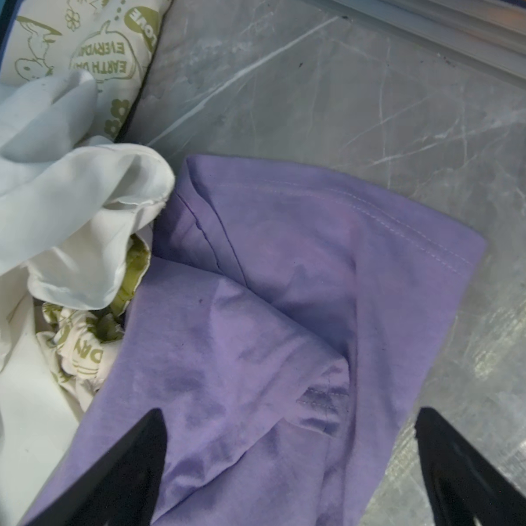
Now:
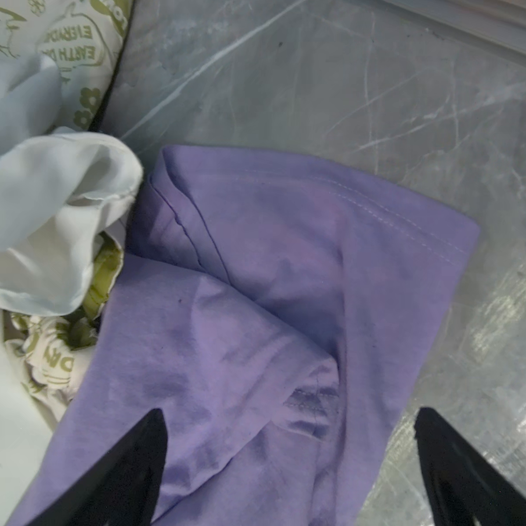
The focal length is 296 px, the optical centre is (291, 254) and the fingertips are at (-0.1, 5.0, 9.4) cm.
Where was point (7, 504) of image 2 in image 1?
[33, 486]
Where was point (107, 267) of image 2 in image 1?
[134, 266]
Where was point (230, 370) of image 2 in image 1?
[246, 368]
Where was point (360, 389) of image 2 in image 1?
[369, 389]
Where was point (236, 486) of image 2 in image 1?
[249, 478]
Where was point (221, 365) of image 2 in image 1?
[237, 363]
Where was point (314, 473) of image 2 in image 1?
[324, 469]
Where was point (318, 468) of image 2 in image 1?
[327, 465]
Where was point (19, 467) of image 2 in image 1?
[45, 452]
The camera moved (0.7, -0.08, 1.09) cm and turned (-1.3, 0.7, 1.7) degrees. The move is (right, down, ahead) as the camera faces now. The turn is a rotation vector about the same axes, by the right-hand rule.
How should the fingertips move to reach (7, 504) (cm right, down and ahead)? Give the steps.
Match in image 1: (33, 486)
Lens distortion: small
Without the rotation = (33, 486) rotated by (1.3, -0.7, -1.7) degrees = (38, 485)
Shift in x = 38 − 7 = 31 px
Pixels from centre = 38 − 291 = -253 px
Depth = (focal length × move right − pixels from centre × move ahead) / shift = (296 × 0.7 − (-253) × 1.09) / 31 = (207.2 − (-275.77)) / 31 = 482.97 / 31 = 15.6 cm
Right of the camera ≈ -15.0 cm
Down from the camera ≈ 12.3 cm
From the fingertips = (right, down, depth) − fingertips = (-15.0, 12.3, 15.6) − (-0.1, 5.0, 9.4) = (-14.9, 7.3, 6.2) cm
Between the fingers? no
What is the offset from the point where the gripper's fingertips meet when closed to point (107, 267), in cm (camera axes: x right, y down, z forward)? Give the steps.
Match in image 1: (134, 266)
Lens distortion: small
Without the rotation = (134, 266) rotated by (1.3, -0.7, -1.7) degrees = (130, 264)
Shift in x = 130 − 107 = 23 px
Pixels from centre = 130 − 291 = -161 px
Depth = (focal length × move right − pixels from centre × move ahead) / shift = (296 × 0.7 − (-161) × 1.09) / 23 = (207.2 − (-175.49)) / 23 = 382.69 / 23 = 16.6 cm
Right of the camera = (x − centre x) × depth / focal length = (107 − 291) × 16.6 / 296 = -10.3 cm
Down from the camera = (y − centre y) × depth / focal length = (267 − 254) × 16.6 / 296 = 0.7 cm
From the fingertips = (right, down, depth) − fingertips = (-10.3, 0.7, 16.6) − (-0.1, 5.0, 9.4) = (-10.2, -4.3, 7.2) cm
Between the fingers? no
